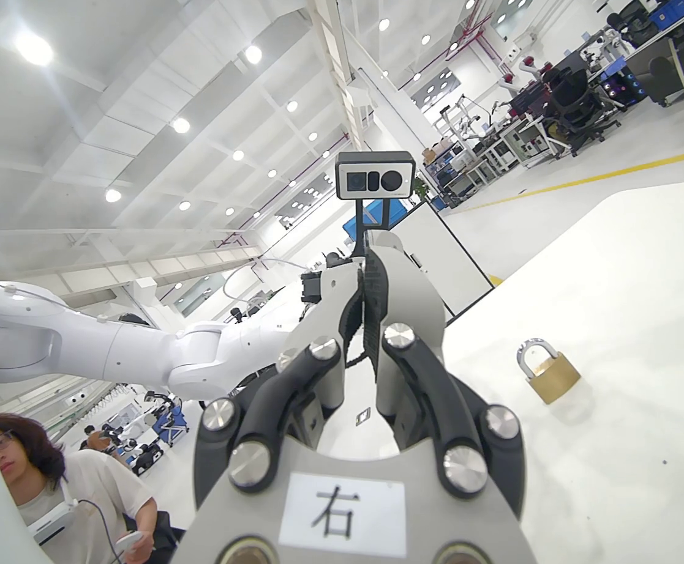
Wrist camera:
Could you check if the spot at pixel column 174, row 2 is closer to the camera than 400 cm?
Yes

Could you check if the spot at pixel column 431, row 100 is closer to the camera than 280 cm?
No

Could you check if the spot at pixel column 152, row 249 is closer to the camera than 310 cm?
No

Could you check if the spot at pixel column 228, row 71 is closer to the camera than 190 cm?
No

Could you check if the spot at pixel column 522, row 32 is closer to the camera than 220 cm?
No

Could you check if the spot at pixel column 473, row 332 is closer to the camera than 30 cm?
No

